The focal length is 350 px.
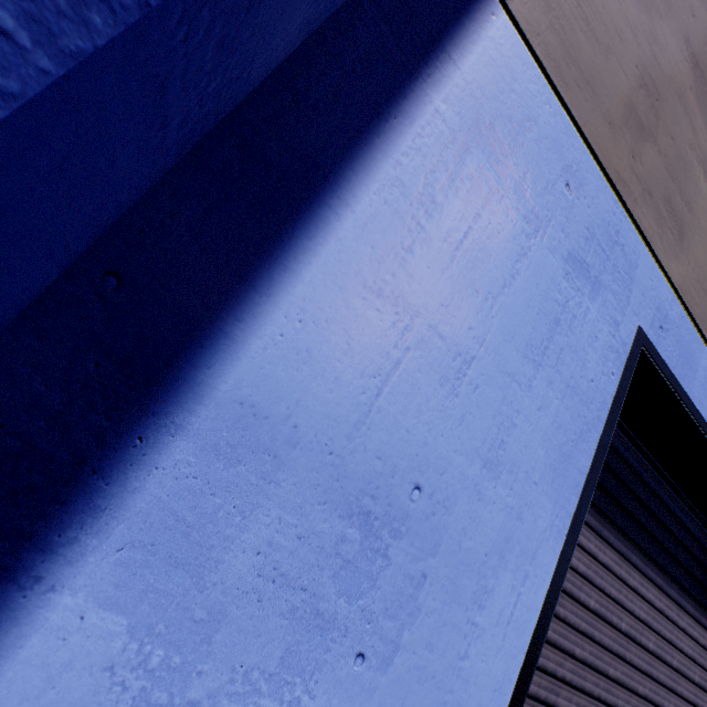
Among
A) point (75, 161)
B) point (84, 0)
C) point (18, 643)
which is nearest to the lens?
point (84, 0)

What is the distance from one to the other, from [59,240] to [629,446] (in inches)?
126

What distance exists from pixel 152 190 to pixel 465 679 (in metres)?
1.78

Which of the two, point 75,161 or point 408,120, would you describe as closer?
point 75,161

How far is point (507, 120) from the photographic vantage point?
143 cm

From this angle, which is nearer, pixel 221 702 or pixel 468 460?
pixel 221 702

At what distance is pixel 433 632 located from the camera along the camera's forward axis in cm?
116

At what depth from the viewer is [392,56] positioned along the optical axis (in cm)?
117

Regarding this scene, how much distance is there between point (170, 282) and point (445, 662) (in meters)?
1.45

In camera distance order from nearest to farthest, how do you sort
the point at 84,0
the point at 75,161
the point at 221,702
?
1. the point at 84,0
2. the point at 75,161
3. the point at 221,702

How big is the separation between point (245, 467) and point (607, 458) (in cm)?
238

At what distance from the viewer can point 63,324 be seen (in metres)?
0.74

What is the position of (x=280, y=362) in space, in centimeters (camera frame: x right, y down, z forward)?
(-20, 3, 96)

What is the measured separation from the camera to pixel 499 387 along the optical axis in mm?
1354

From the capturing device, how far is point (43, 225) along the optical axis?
0.57m

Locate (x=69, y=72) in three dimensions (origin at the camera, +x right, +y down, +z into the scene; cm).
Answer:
(-32, -32, 40)

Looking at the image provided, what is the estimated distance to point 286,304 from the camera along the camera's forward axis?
3.18 ft

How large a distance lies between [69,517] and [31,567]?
0.10 meters

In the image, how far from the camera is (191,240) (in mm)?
864

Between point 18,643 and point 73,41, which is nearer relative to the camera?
point 73,41

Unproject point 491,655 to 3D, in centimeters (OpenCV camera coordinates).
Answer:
(50, 109, 128)

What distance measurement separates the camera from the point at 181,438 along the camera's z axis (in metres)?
0.84

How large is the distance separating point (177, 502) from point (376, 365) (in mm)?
635
